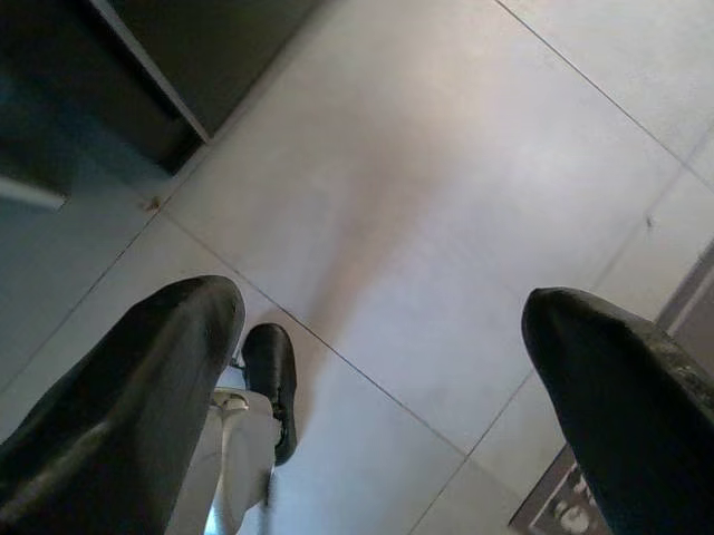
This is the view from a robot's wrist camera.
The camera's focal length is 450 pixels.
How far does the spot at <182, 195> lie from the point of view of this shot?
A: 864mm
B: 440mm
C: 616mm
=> C
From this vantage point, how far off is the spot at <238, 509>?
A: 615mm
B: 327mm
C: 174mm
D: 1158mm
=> B
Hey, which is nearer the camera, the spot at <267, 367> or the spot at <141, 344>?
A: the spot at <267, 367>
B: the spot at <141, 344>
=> B
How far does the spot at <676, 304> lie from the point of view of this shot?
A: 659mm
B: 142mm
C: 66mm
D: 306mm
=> A
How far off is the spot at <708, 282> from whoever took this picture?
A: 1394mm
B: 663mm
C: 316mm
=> B
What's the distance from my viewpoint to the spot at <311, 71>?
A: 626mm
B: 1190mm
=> A
